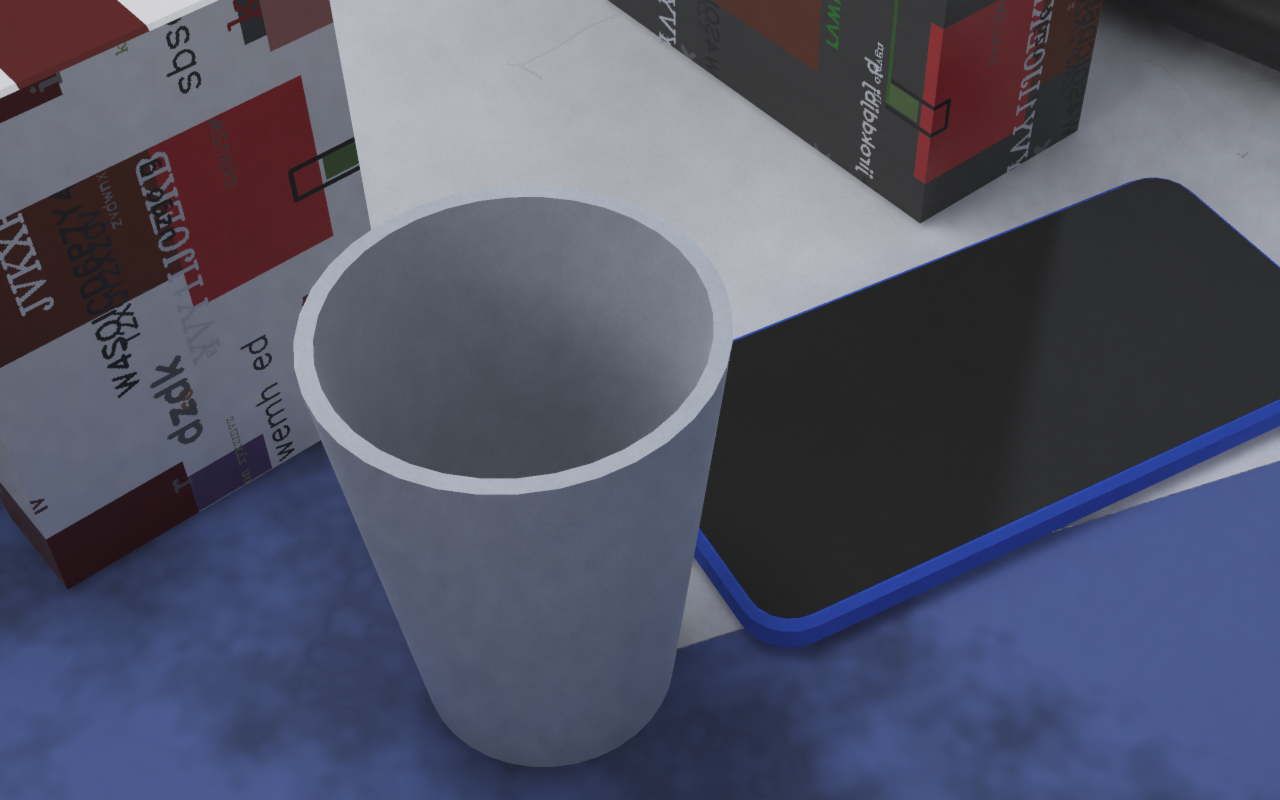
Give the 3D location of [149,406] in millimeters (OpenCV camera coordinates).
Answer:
(-94, 1, 335)

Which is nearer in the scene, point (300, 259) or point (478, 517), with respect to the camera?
point (478, 517)

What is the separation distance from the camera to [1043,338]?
379 mm

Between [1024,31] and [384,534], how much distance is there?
0.682 ft

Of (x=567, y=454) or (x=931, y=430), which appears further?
(x=931, y=430)

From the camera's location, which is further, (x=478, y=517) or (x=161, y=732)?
(x=161, y=732)

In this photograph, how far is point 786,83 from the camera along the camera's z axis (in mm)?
434

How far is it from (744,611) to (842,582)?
0.020 m

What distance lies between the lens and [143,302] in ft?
1.050

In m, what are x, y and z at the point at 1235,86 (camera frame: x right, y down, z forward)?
(0.153, -0.081, 0.451)

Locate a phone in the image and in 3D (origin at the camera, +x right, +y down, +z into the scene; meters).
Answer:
[983,405], at (0.072, 0.001, 0.366)

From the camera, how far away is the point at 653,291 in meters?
0.293

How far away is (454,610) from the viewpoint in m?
0.277

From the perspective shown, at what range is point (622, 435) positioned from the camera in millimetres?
319

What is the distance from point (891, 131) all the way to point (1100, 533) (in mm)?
111

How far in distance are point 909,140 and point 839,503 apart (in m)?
0.100

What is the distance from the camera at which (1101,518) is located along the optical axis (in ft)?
1.167

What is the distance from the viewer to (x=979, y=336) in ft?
1.247
